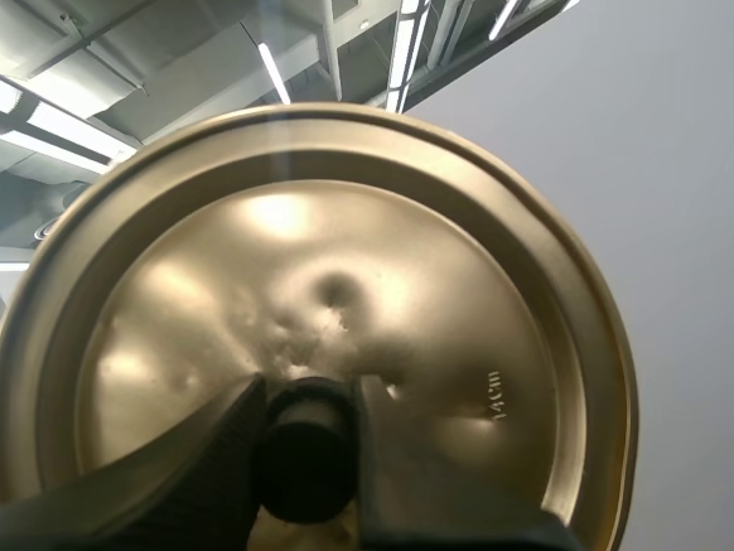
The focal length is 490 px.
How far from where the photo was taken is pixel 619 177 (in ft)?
1.552

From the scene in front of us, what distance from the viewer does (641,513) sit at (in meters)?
0.427

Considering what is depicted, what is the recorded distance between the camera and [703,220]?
45.1cm

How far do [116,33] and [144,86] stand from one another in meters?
0.376

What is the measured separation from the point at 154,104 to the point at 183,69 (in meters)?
0.278

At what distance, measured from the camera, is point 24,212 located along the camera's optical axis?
252.1cm

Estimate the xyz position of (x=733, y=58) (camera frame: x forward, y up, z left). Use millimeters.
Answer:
(470, 209, -352)

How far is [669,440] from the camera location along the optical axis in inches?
16.93

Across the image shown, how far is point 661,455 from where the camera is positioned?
0.430 meters

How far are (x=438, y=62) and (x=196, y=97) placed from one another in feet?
5.050

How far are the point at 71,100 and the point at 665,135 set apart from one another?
2588 millimetres

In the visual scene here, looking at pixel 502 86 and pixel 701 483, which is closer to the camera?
pixel 701 483

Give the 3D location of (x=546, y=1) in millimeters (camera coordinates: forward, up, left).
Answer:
(2937, 1655, -1085)

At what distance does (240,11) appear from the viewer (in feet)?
7.416

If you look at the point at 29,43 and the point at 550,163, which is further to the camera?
the point at 29,43

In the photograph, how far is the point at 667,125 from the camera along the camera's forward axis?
1.548ft
